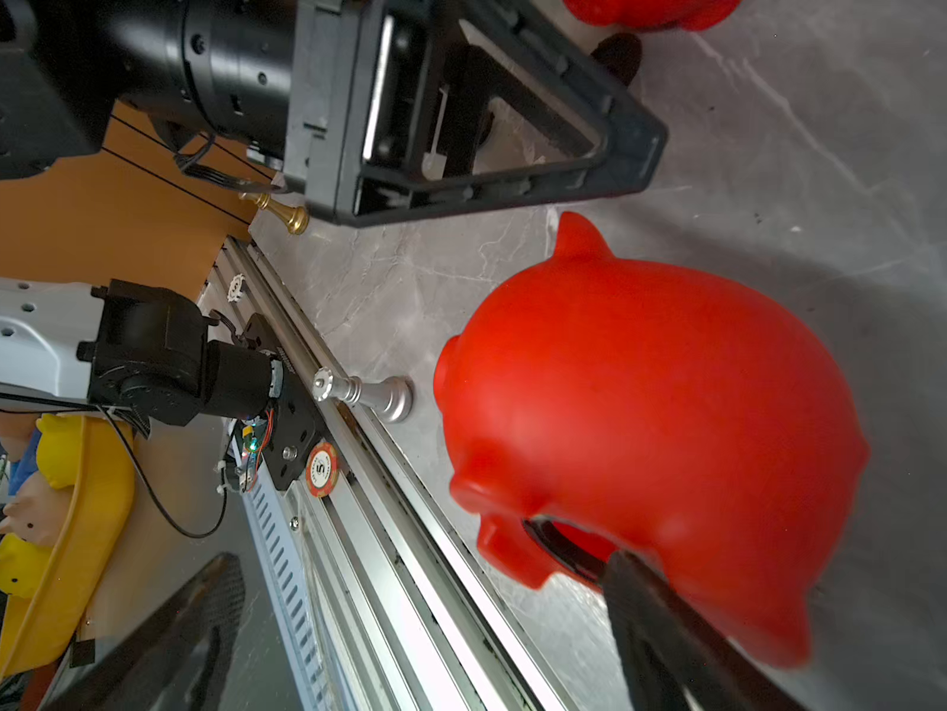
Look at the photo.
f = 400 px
Query: do i go right to grab the red piggy bank near (x=647, y=408)?
[A] No [B] Yes
Result: B
Query: From the gripper's perspective, how far above or below its aim is the red piggy bank near (x=647, y=408)?
[A] up by 3.2 cm [B] down by 3.2 cm
Result: A
Query: how much further does the gripper need to advance to be level with the red piggy bank near (x=647, y=408)
Result: 1.8 cm
